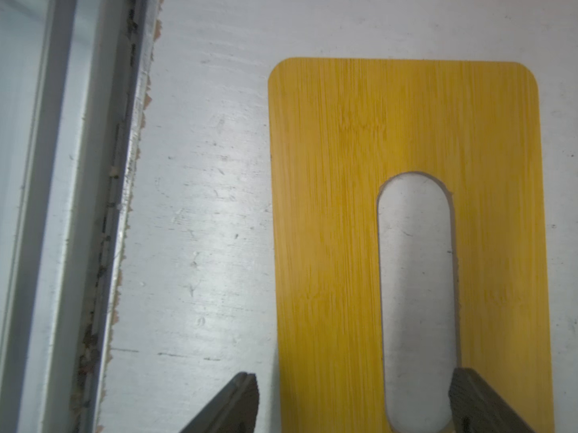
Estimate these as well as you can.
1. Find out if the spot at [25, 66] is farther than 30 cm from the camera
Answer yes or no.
No.
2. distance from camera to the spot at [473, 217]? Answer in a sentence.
The spot at [473, 217] sits about 11.0 cm away.
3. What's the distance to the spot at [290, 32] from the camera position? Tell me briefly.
Maybe 12.7 cm.
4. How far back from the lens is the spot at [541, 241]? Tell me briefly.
10.7 cm, roughly.
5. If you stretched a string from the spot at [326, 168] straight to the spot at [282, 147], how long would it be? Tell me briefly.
Somewhere around 2.1 cm.
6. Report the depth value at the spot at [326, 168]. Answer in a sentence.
The depth is 11.8 cm.
